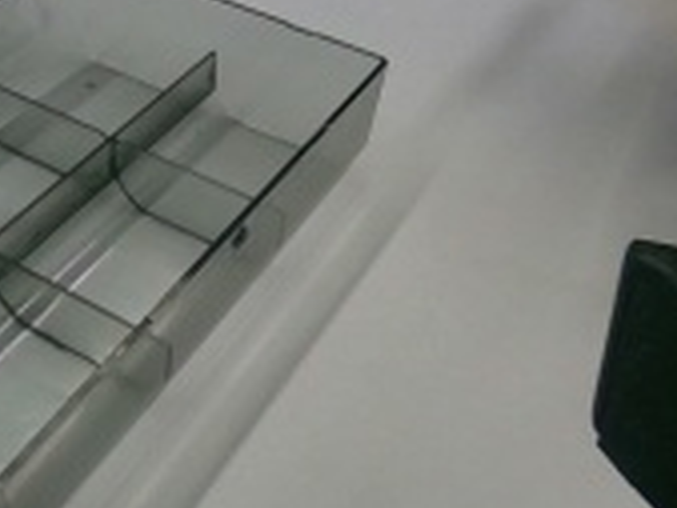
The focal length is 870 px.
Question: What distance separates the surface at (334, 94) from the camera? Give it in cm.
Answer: It's roughly 29.2 centimeters from the lens.

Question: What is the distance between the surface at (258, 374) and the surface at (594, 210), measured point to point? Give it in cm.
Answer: Somewhere around 14.0 centimeters.

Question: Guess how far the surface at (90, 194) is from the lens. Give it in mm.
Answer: Roughly 270 millimeters.

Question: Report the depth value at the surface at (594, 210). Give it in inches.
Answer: Estimated at 12.4 inches.

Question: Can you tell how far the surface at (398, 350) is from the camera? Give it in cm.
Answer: That's 25.7 centimeters.

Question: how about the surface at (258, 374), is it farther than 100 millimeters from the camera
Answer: yes

